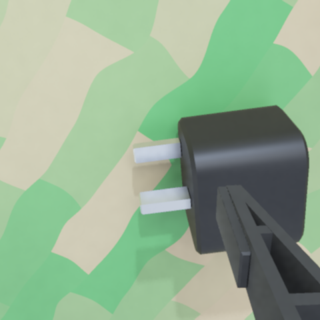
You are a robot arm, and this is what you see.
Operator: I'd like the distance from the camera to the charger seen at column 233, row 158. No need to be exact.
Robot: 0.15m or so.
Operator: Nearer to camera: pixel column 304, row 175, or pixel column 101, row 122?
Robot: That's pixel column 304, row 175.
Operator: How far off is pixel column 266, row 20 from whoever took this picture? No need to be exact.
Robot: Its depth is about 0.16m.
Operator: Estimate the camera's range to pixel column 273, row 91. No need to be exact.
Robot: Its depth is about 0.18m.
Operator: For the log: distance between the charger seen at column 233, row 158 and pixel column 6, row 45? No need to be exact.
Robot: Somewhere around 0.09m.
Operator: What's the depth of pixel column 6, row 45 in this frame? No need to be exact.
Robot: 0.16m or so.
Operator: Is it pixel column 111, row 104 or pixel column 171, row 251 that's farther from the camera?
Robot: Pixel column 171, row 251 is the more distant one.
